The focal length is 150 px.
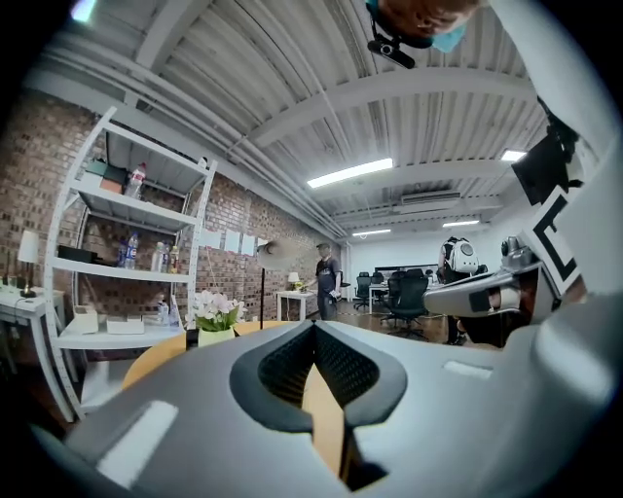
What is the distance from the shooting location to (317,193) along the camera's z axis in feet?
9.732

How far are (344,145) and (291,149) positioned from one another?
2.639 feet

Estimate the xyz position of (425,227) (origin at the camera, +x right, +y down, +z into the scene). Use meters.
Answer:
(3.742, -0.692, 3.976)

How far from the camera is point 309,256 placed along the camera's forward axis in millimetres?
3602

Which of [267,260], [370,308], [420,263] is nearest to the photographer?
[267,260]

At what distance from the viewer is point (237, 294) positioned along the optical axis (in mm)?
1784

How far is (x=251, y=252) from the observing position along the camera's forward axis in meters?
2.076

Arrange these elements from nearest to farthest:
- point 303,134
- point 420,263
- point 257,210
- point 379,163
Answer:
point 379,163, point 303,134, point 257,210, point 420,263

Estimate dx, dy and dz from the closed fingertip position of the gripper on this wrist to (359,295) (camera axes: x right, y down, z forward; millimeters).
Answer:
(1549, 1402, 4203)

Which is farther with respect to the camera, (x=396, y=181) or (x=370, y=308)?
(x=370, y=308)

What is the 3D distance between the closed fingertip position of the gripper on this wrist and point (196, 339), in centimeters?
55.3

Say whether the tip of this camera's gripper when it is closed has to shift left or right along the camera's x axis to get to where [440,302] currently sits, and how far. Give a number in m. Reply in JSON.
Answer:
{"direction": "right", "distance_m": 0.114}

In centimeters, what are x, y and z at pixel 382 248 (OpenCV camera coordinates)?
(250.8, -0.1, 477.1)

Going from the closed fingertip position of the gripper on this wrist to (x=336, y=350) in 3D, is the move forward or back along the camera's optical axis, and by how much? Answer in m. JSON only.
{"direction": "back", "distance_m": 0.035}

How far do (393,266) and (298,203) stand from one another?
372.5cm

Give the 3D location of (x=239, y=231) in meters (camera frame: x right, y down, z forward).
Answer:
(-0.966, -0.244, 1.918)

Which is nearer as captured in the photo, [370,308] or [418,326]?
[418,326]

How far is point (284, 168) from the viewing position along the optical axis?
2442mm

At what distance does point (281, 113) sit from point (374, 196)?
8.929ft

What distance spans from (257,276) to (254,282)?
0.104 meters

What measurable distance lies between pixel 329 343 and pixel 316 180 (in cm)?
210.1

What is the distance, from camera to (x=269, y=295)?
2301 millimetres

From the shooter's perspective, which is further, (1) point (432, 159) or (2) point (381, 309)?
(2) point (381, 309)

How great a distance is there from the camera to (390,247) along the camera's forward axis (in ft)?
15.167

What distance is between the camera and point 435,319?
2.404 m

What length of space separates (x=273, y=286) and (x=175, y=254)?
170.3cm

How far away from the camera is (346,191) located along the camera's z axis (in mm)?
2721
